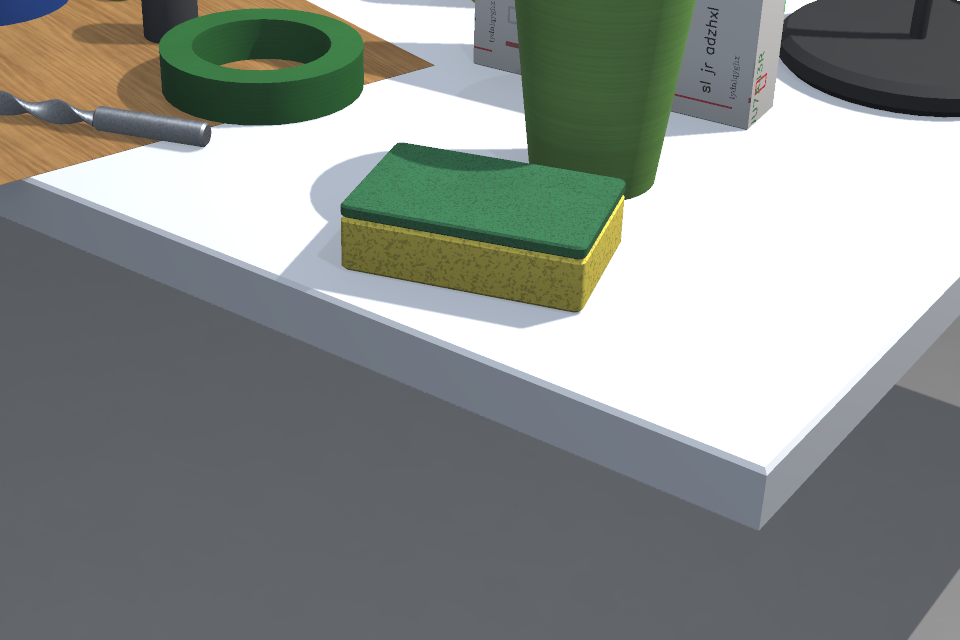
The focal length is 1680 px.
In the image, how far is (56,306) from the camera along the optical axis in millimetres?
2214

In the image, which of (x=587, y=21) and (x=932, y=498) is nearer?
(x=587, y=21)

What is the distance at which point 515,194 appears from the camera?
751 mm

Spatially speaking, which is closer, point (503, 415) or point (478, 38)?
point (503, 415)

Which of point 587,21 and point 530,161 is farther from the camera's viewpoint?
point 530,161

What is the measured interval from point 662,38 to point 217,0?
37.4 cm

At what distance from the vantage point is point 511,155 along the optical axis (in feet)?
2.832

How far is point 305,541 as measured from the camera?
5.916 ft

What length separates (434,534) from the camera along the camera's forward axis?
1.820m

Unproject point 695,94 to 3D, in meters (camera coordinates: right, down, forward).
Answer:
(0.116, -0.121, 0.905)

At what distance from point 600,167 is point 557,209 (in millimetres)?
76

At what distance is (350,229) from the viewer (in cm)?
74.1

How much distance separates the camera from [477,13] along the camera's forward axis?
952 millimetres

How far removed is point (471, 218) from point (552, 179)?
0.180 feet

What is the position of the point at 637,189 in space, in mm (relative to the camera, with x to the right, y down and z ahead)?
(77, -64, 824)

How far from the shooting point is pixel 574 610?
5.639 ft

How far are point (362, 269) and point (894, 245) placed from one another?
251mm

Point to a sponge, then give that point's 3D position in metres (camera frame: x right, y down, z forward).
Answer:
(483, 226), at (0.002, -0.040, 0.723)
